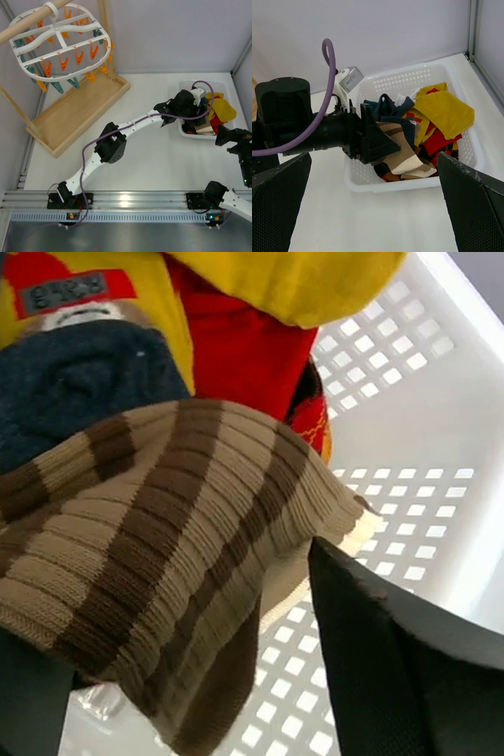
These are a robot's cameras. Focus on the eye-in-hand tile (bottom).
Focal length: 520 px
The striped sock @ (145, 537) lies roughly 4.4 centimetres from the fingertips.
